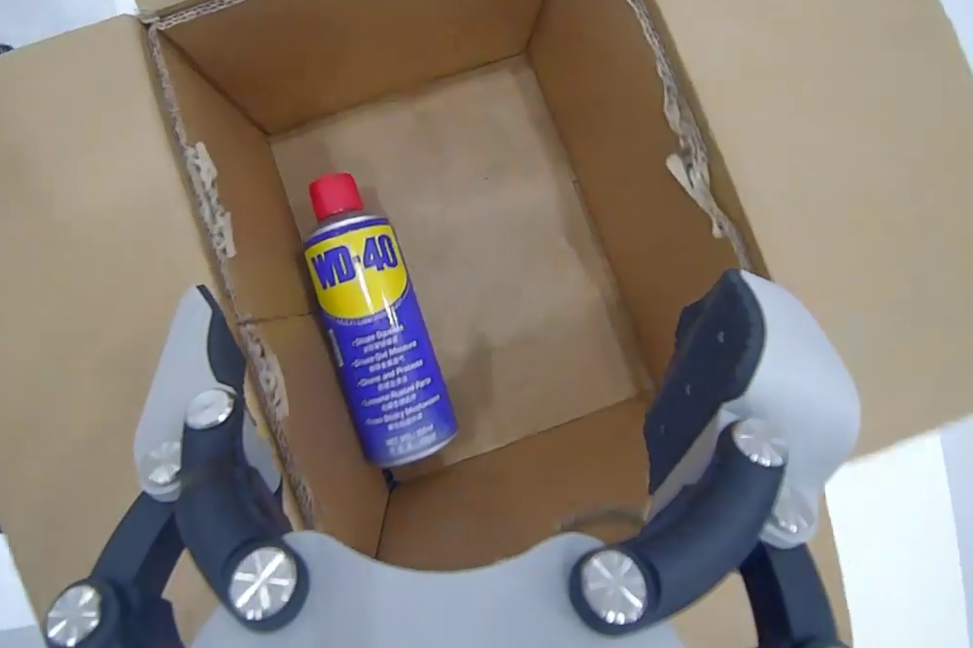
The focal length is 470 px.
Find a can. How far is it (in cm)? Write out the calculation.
Pixel: (371, 315)
Endpoints: (324, 178), (418, 460)
Apparent span = sqrt((418 - 324)**2 + (460 - 178)**2) = 297 px
Real span ~ 19.4 cm
Distance from the camera = focal length * real span / apparent span = 470 * 19.4 / 297 = 30.7 cm
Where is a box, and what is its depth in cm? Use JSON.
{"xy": [777, 108], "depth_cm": 20.8}
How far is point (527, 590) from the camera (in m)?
0.057
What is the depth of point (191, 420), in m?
0.080
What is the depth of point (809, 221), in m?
0.206
